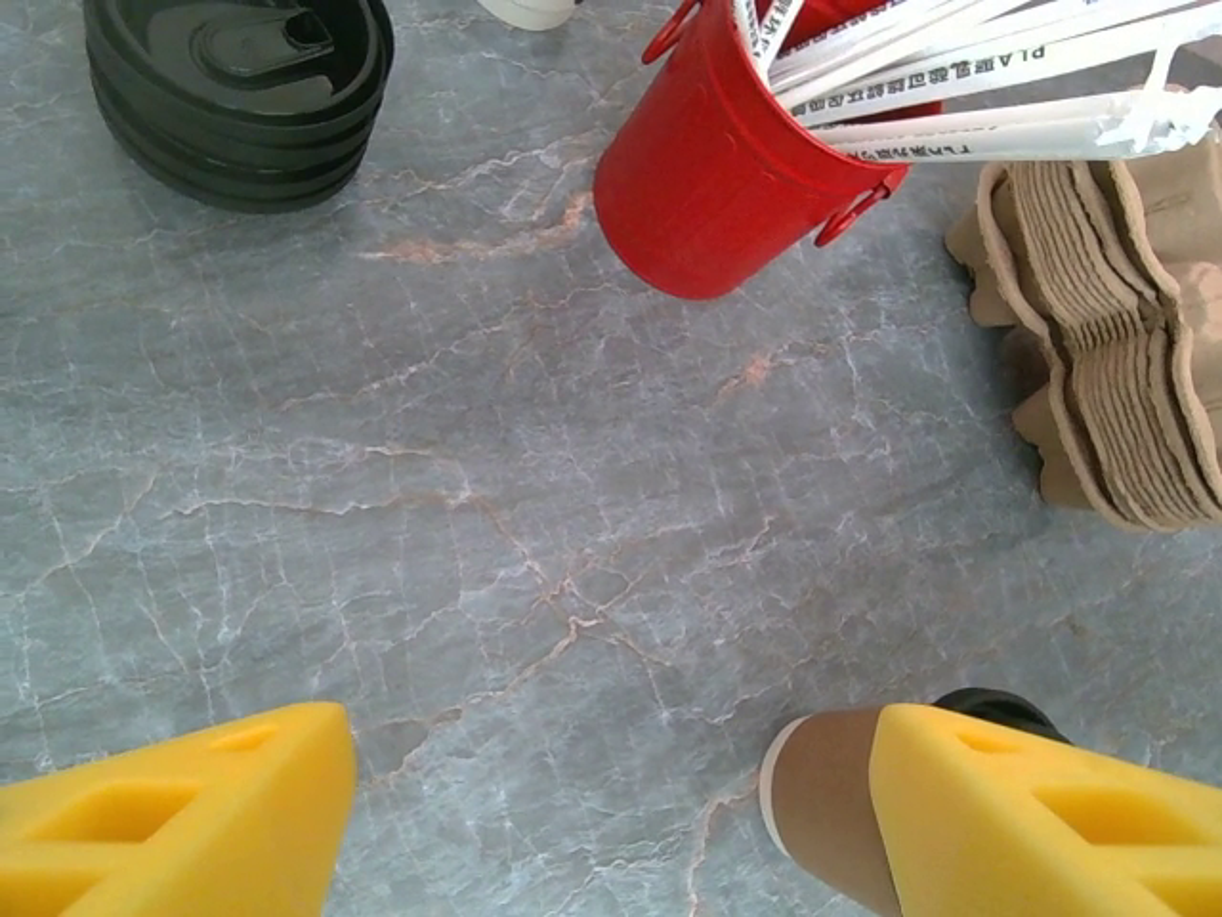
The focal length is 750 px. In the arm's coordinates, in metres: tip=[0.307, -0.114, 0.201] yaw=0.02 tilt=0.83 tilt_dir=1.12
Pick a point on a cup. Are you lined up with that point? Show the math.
Cup: at (831, 793)
Going straight down, the gripper lands at: (373, 693)
Gap right in the picture ≈ 0.150 m
Gap up in the picture ≈ -0.036 m
Picture right, in the arm's axes = (cos(yaw), sin(yaw)) = (cos(0.02), sin(0.02)) = (1.000, 0.020)
Picture up, in the arm's axes = (-sin(yaw), cos(yaw)) = (-0.020, 1.000)
Move = gap right × picture right + gap up × picture up = 0.150 × (1.000, 0.020) + (-0.036) × (-0.020, 1.000) = (0.151, -0.033) m
New position = tip + move = (0.307, -0.114) + (0.151, -0.033) = (0.458, -0.147) m
Distance to move = √(0.151² + (-0.033)²) = 0.155 m
Lined up (within 0.02 m)? 0.155 ≥ 0.02, so no
